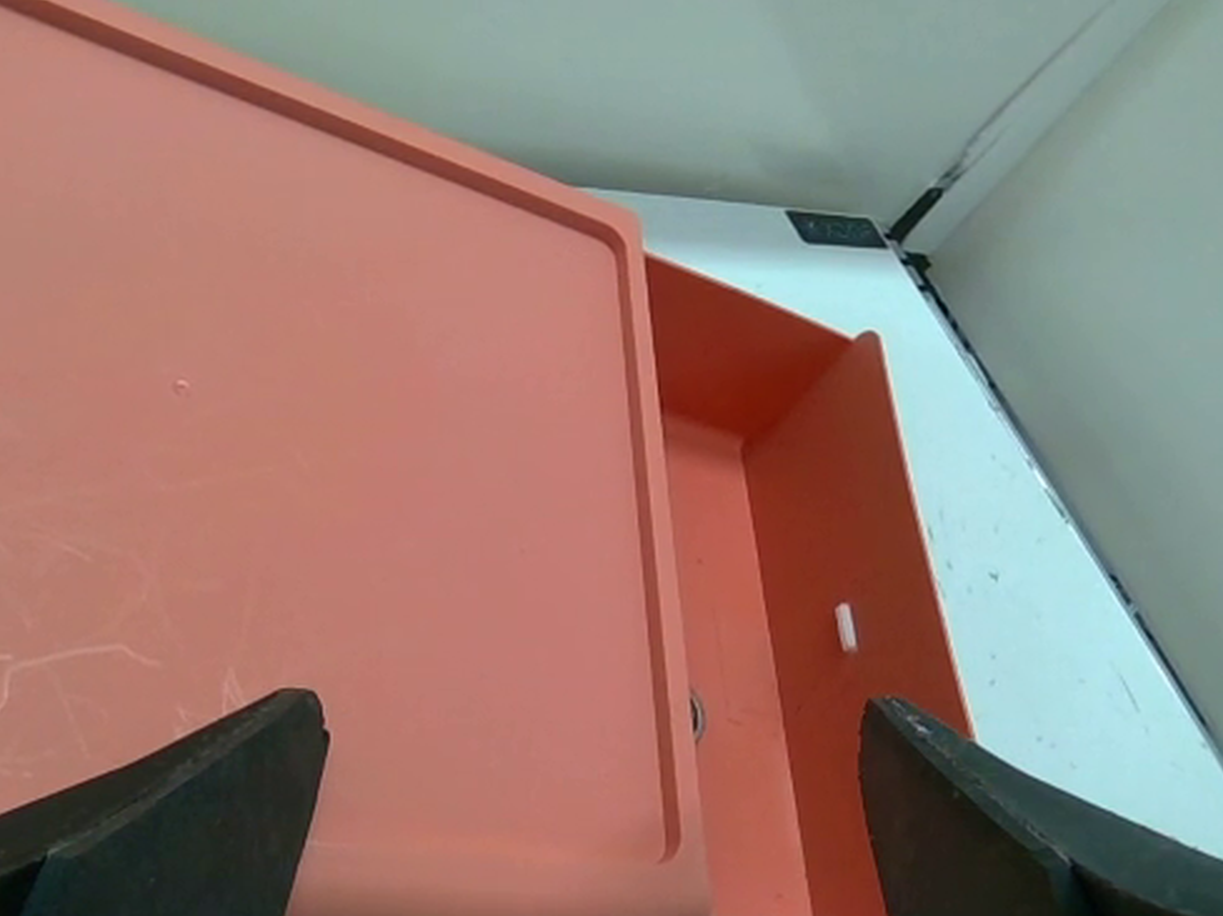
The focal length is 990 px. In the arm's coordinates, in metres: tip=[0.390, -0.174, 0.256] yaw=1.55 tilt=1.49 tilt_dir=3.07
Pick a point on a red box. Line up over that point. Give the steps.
Red box: pixel (241, 499)
Spot straight below the gripper: (502, 787)
Gap right in the image ≈ -0.054 m
Gap up in the image ≈ 0.040 m
Image right, in the arm's axes = (cos(yaw), sin(yaw)) = (cos(1.55), sin(1.55)) = (0.021, 1.000)
Image up, in the arm's axes = (-sin(yaw), cos(yaw)) = (-1.000, 0.021)
Move = gap right × image right + gap up × image up = -0.054 × (0.021, 1.000) + 0.040 × (-1.000, 0.021) = (-0.041, -0.053) m
Target = tip + move = (0.390, -0.174) + (-0.041, -0.053) = (0.349, -0.227) m
Distance to move = √((-0.041)² + (-0.053)²) = 0.067 m
Lined up to begin with (within 0.02 m)? 0.067 ≥ 0.02, so no
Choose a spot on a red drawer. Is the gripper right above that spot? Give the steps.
Red drawer: pixel (801, 574)
Spot straight below the gripper: (502, 787)
Gap right in the image ≈ 0.113 m
Gap up in the image ≈ 0.112 m
Image right, in the arm's axes = (cos(yaw), sin(yaw)) = (cos(1.55), sin(1.55)) = (0.021, 1.000)
Image up, in the arm's axes = (-sin(yaw), cos(yaw)) = (-1.000, 0.021)
Move = gap right × image right + gap up × image up = 0.113 × (0.021, 1.000) + 0.112 × (-1.000, 0.021) = (-0.110, 0.115) m
Target = tip + move = (0.390, -0.174) + (-0.110, 0.115) = (0.280, -0.059) m
Distance to move = √((-0.110)² + 0.115²) = 0.159 m
Lined up (within 0.02 m)? 0.159 ≥ 0.02, so no
